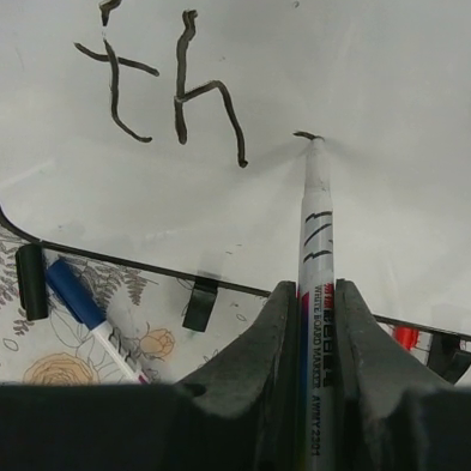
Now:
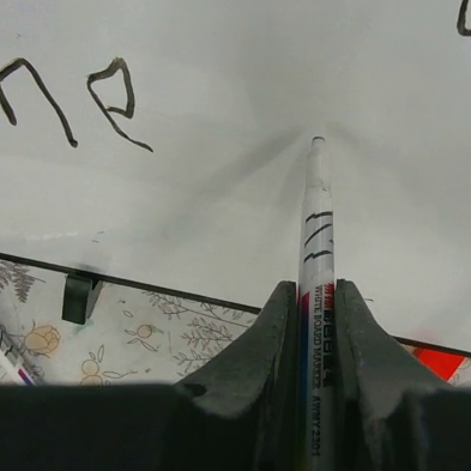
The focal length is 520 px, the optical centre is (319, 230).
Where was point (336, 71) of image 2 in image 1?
out of view
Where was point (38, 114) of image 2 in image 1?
[214, 134]
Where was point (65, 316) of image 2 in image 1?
[187, 324]
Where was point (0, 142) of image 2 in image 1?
[160, 158]
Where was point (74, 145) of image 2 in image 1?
[243, 165]
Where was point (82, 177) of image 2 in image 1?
[238, 195]
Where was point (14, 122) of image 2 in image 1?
[184, 141]
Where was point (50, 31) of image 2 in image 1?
[261, 57]
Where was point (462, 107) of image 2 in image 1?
out of view
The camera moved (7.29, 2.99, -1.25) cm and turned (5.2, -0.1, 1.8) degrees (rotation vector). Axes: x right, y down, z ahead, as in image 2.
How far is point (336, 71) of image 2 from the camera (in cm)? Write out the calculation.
In image 1: out of view, so can't triangulate
Depth by eye ≈ 17.8 cm
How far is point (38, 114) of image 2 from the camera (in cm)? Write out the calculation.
In image 1: (214, 134)
Lens distortion: small
With the camera's turn undone = (214, 134) rotated by (-5.2, 0.1, -1.8) degrees = (214, 185)
Disparity in x = 214 - 38 = 176 px
Pixels from centre = 214 - 319 = -105 px
Depth = (focal length × move right - pixels from centre × move ahead) / disparity = (520 × 7.29 - (-105) × (-1.25)) / 176 = (3790.8 - 131.25) / 176 = 3659.55 / 176 = 20.8 cm
